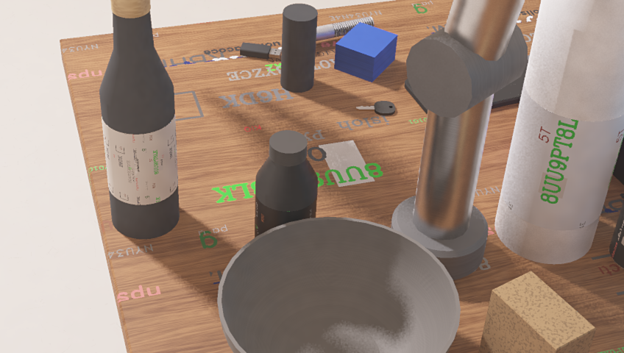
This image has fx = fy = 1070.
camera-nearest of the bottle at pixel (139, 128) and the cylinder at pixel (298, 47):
The bottle
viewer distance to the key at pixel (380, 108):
109.1 centimeters
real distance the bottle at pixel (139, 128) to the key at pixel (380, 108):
31.7 centimeters
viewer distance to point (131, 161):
87.4 centimeters
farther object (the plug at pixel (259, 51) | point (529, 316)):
The plug at pixel (259, 51)
